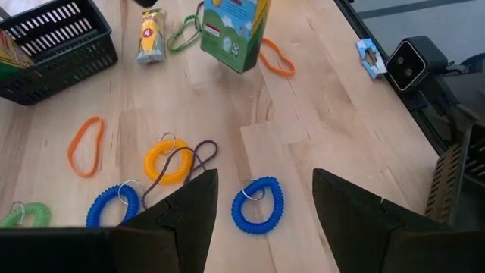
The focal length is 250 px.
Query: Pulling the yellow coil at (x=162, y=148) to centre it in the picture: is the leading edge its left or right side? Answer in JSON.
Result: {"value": "right"}
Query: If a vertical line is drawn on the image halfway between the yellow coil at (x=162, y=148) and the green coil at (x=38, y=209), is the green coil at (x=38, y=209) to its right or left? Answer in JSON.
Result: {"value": "left"}
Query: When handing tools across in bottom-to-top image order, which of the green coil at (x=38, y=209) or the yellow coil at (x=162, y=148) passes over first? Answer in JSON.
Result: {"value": "the green coil"}
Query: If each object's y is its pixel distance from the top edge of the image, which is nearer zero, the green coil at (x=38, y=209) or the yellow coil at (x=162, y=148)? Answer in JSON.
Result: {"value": "the yellow coil"}
